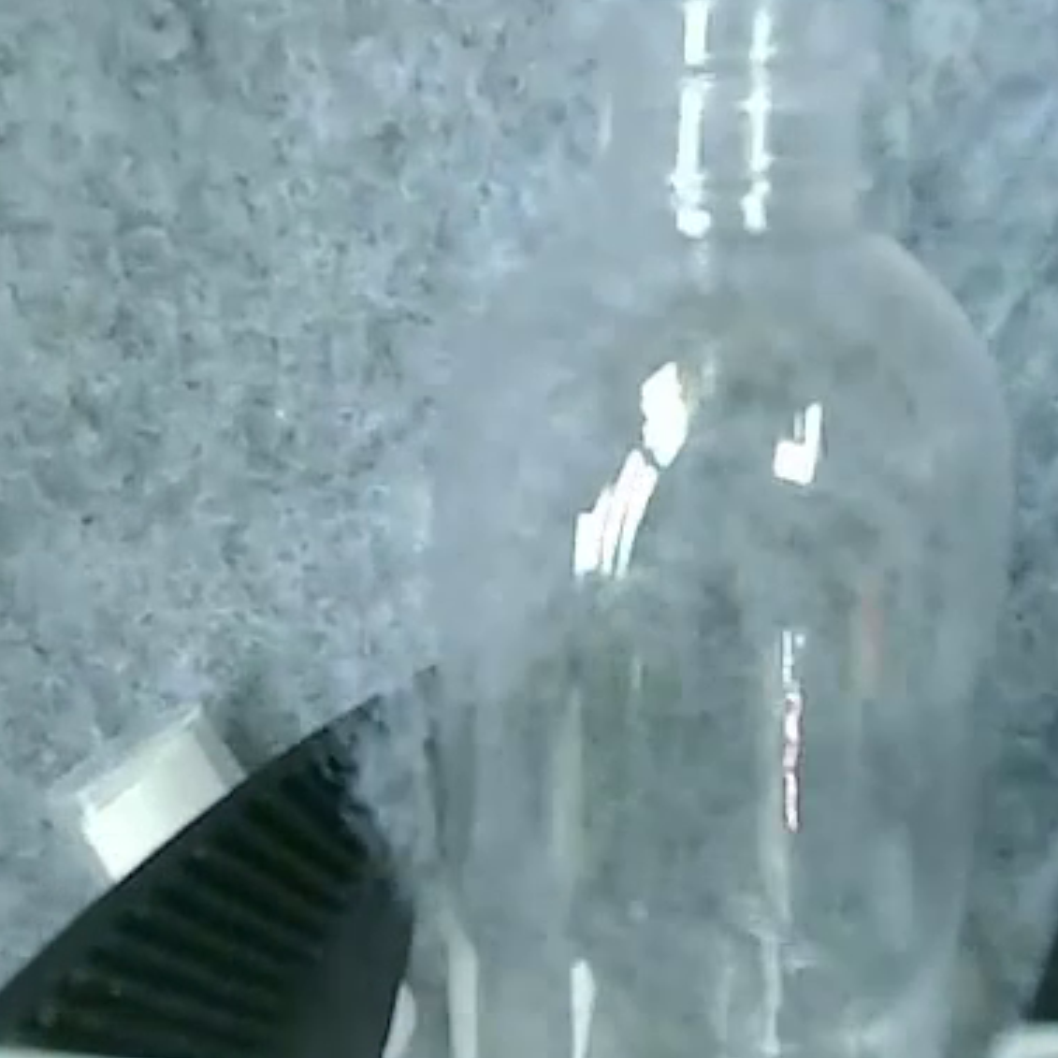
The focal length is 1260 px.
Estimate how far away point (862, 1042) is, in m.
0.121
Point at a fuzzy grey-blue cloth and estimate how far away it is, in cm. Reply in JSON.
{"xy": [63, 189], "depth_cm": 11.7}
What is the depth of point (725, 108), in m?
0.101
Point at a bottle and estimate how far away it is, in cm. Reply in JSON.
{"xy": [722, 489], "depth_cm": 10.7}
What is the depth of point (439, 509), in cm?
11.9
